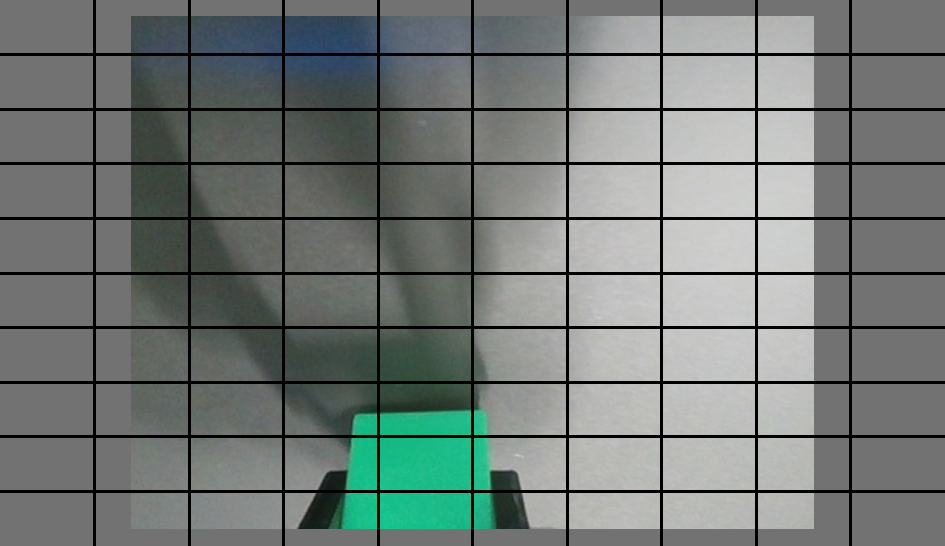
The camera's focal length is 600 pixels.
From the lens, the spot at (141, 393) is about fifteen centimetres away.
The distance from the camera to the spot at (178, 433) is sixteen centimetres.
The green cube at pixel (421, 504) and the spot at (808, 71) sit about twelve centimetres from each other.
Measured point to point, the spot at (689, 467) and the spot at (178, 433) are fifteen centimetres apart.
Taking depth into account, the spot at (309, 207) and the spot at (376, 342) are four centimetres apart.
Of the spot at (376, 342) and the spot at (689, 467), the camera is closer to the spot at (376, 342).
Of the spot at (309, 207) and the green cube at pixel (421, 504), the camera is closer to the spot at (309, 207).
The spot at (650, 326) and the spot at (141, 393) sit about thirteen centimetres from each other.
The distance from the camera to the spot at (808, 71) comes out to ten centimetres.
